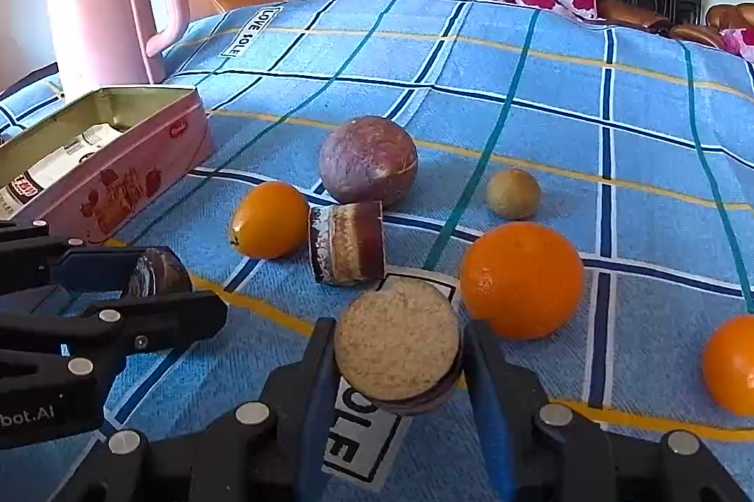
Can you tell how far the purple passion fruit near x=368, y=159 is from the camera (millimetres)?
202 mm.
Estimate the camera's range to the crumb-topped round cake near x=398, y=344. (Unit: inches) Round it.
4 in.
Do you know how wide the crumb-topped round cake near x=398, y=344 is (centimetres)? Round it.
3 cm.
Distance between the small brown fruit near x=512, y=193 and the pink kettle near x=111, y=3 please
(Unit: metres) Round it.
0.45 m.
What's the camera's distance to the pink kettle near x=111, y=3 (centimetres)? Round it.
36 cm.
